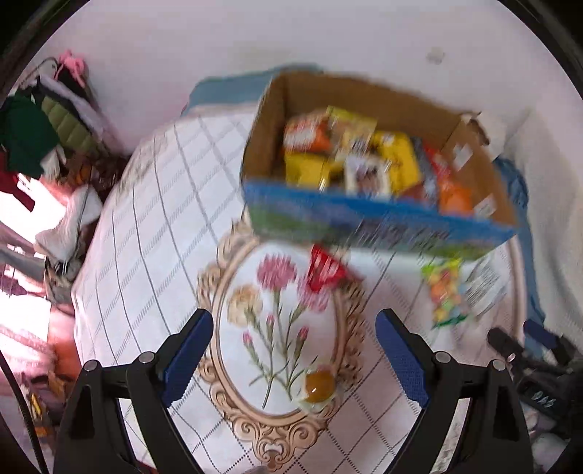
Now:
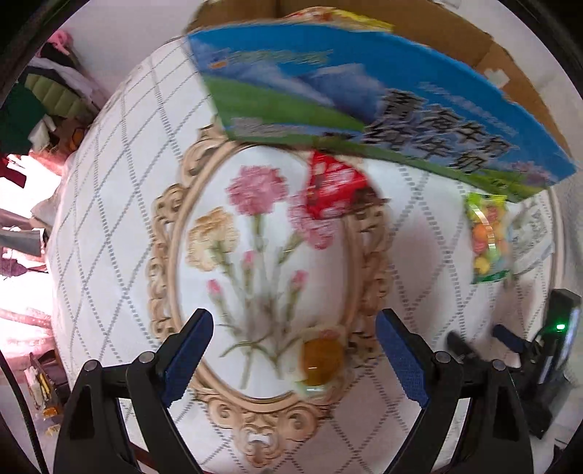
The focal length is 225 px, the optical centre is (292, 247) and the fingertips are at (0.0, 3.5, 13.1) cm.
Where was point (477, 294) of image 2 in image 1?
[440, 335]
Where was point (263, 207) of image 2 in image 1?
[280, 285]
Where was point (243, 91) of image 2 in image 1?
[273, 213]
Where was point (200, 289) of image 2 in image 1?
[236, 340]
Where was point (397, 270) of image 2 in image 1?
[370, 324]
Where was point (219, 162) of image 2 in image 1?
[249, 250]
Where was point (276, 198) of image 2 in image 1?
[289, 279]
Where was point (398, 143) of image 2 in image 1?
[372, 239]
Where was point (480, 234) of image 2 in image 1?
[437, 292]
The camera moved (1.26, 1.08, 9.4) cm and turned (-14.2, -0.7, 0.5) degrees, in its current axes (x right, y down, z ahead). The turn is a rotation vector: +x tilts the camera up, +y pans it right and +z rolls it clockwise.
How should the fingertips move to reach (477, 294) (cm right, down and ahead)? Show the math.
In image 1: (440, 335)
Lens distortion: too large to triangulate
Depth by eye ≈ 14.1 cm
Right of the camera ≈ 15.8 cm
Down from the camera ≈ 4.0 cm
From the fingertips = (right, down, depth) - fingertips = (15.8, 4.0, 14.1) - (0.0, 3.5, 13.1) = (15.8, 0.5, 1.0) cm
If I closed now, would that point be between the fingertips? no
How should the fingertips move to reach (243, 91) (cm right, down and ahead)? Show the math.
In image 1: (273, 213)
Lens distortion: too large to triangulate
Depth by eye ≈ 11.8 cm
Right of the camera ≈ -3.2 cm
Down from the camera ≈ -10.1 cm
From the fingertips = (right, down, depth) - fingertips = (-3.2, -10.1, 11.8) - (0.0, 3.5, 13.1) = (-3.2, -13.6, -1.3) cm
If I closed now, would that point be between the fingertips? no
